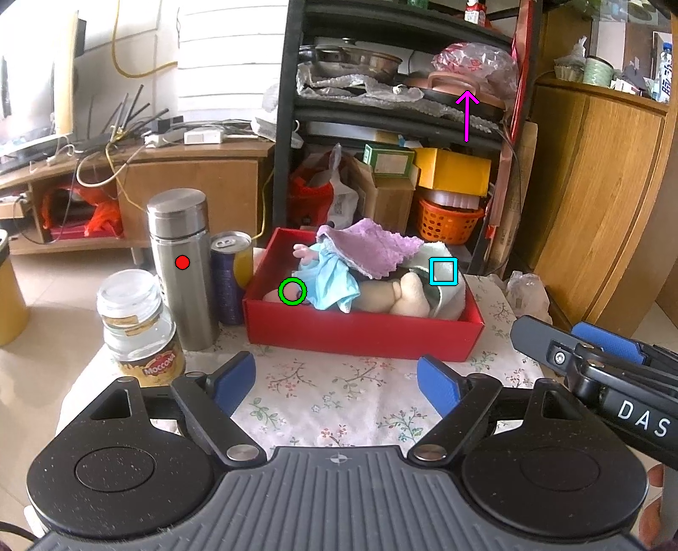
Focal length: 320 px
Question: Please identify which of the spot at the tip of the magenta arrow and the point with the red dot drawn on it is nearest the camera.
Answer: The point with the red dot drawn on it.

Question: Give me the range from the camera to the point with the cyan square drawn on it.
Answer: 388 mm.

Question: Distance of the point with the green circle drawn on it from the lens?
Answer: 371 mm.

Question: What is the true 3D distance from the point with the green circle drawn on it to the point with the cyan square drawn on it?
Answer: 190 mm.

